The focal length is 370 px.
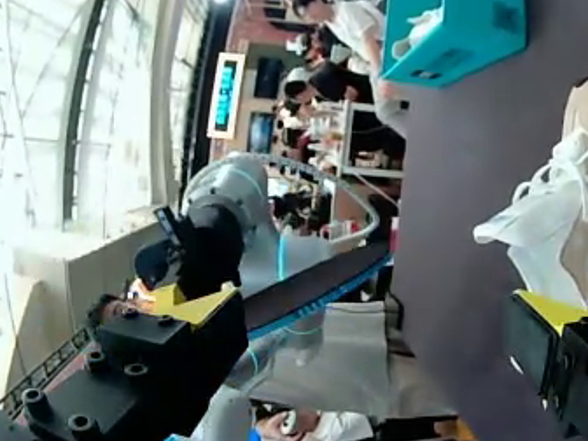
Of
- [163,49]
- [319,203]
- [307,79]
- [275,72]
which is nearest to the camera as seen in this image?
[307,79]

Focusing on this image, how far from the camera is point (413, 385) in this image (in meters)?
0.97

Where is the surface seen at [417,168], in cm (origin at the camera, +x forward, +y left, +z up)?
(90.3, -31.6, 13.1)

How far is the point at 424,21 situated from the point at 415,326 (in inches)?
27.15

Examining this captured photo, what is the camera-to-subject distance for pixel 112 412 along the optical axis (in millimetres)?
56

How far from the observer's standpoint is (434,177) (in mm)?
773

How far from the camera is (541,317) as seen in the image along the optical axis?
0.08 meters

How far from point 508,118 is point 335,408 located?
90.2 centimetres

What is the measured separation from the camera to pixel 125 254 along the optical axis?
630.2 centimetres

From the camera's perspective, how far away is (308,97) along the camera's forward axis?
3.07 m

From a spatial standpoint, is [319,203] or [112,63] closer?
[319,203]

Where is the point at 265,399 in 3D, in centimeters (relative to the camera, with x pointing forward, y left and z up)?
(99.2, 10.7, -52.5)

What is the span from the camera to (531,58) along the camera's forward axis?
1.311ft

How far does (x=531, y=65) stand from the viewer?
1.313 feet

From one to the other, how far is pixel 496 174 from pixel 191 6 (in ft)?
24.68

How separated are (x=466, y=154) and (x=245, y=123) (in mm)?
7068

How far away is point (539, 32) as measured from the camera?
37.1cm

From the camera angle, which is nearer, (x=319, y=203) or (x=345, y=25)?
(x=345, y=25)

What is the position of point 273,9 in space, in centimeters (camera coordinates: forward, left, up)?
(630.9, 55.7, 400.7)

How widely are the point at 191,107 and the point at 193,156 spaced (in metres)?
1.02

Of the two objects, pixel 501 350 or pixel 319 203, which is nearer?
pixel 501 350

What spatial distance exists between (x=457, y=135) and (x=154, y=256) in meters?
0.59

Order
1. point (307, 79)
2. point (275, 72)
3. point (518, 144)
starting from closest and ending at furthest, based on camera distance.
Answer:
point (518, 144), point (307, 79), point (275, 72)
